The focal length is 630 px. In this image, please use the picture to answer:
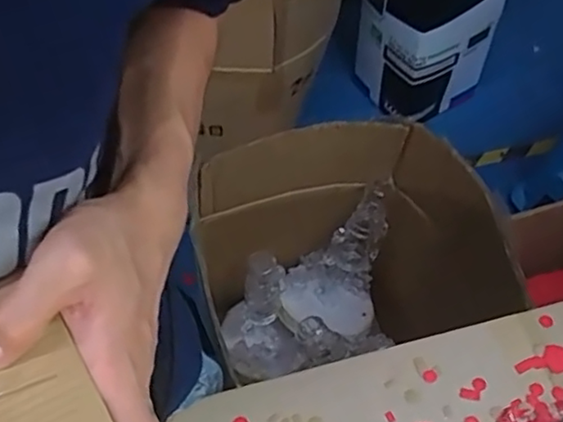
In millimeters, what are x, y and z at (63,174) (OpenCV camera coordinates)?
(-80, -12, 245)

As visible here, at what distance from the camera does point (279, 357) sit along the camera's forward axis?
1264mm

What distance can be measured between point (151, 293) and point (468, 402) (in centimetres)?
41.6

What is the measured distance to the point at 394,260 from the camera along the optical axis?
1.26 meters

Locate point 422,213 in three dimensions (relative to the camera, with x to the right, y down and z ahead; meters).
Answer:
(0.256, 0.010, 1.150)

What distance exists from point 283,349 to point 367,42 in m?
0.90

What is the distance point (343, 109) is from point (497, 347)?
137.3cm

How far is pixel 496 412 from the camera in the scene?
57.3cm

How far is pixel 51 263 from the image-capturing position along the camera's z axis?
232mm

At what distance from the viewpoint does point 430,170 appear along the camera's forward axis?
43.42 inches

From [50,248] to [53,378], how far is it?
0.05 meters

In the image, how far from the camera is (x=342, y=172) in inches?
47.75

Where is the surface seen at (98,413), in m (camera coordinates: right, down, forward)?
(-0.069, 0.077, 0.233)

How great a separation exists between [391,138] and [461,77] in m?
0.77

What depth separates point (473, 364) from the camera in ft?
1.98

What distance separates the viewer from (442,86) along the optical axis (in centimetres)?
183.0

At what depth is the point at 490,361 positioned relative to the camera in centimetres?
60.8
